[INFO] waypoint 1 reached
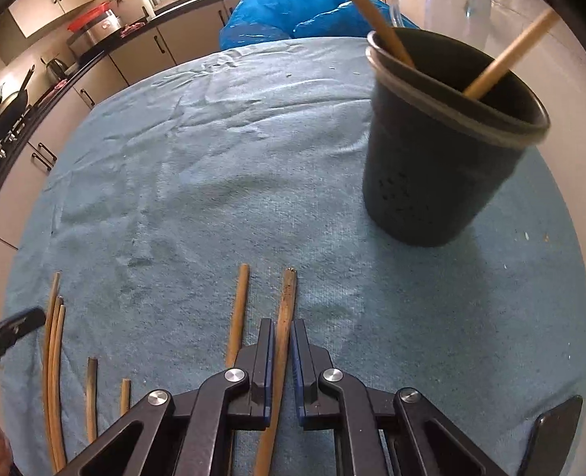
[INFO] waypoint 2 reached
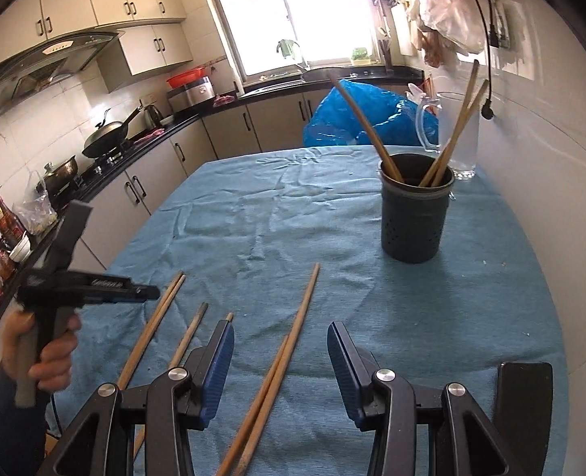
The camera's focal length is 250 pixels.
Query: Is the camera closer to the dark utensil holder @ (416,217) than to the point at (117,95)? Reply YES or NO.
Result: YES.
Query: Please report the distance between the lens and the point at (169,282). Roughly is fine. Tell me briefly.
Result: 32 centimetres or so.
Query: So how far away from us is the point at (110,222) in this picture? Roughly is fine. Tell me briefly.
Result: Roughly 91 centimetres.
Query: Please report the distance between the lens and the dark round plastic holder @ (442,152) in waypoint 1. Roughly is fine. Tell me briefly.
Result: Maybe 7 centimetres.
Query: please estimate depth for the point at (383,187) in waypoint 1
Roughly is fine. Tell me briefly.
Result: That's 12 centimetres.
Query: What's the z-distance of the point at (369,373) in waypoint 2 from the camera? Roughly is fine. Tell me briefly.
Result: The point at (369,373) in waypoint 2 sits about 8 centimetres away.
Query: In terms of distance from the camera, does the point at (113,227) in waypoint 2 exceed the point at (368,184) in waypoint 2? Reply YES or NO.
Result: YES.
